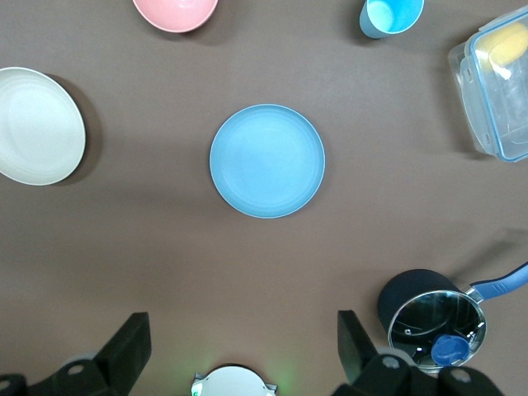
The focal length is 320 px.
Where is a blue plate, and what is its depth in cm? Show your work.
Pixel: (266, 160)
Endpoints: (227, 120), (307, 200)
Size in pixels = √((307 - 227)² + (200 - 120)²) = 113 px
Physical size ≈ 20.0 cm
Depth = focal length · physical size / size in pixels = 320 · 20.0 / 113 = 56.6 cm
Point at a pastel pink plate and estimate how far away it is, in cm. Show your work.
Pixel: (171, 16)
Endpoints: (143, 16), (209, 16)
Size in pixels = 209 - 143 = 66 px
Physical size ≈ 10.2 cm
Depth = focal length · physical size / size in pixels = 320 · 10.2 / 66 = 49.5 cm
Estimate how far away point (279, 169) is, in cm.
57.6
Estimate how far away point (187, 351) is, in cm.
68.9
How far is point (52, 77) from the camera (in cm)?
55.0
